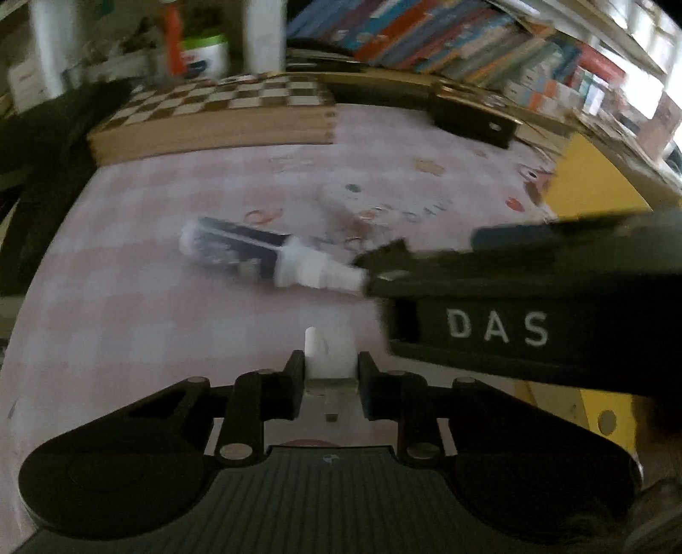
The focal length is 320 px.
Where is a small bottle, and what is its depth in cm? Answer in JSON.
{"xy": [280, 258], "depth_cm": 17.8}
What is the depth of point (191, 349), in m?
0.169
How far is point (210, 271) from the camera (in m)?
0.205
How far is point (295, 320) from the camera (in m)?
0.187
